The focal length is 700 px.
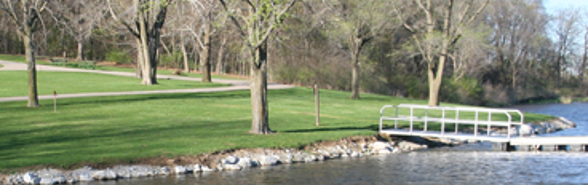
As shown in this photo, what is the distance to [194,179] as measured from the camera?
18420 mm

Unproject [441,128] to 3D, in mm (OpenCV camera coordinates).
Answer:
(5688, 1378, 28536)

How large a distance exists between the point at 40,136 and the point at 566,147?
18946 millimetres

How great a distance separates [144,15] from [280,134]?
19.4 metres

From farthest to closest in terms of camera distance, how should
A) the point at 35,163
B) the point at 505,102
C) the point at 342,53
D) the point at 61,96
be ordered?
the point at 505,102 > the point at 342,53 > the point at 61,96 > the point at 35,163

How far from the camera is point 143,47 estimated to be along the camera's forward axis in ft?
137

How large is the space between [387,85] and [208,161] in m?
40.5

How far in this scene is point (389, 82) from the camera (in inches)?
2383

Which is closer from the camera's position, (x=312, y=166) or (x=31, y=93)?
(x=312, y=166)

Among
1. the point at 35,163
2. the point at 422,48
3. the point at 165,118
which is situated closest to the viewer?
the point at 35,163

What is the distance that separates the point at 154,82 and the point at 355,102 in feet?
39.3

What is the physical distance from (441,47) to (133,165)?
71.0 ft

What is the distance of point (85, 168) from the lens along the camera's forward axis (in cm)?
1811

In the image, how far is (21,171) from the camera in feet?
57.3

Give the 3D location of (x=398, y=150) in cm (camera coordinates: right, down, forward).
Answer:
(366, 206, 2583)

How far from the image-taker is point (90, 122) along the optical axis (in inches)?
1006

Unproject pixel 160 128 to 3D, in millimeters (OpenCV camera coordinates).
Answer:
(-4752, 1289, 24701)

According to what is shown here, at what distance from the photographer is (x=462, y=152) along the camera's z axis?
1025 inches

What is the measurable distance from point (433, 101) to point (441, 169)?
55.9ft

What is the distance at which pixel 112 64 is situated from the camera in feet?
218

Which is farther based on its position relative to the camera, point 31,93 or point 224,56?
point 224,56

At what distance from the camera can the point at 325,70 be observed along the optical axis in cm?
5495
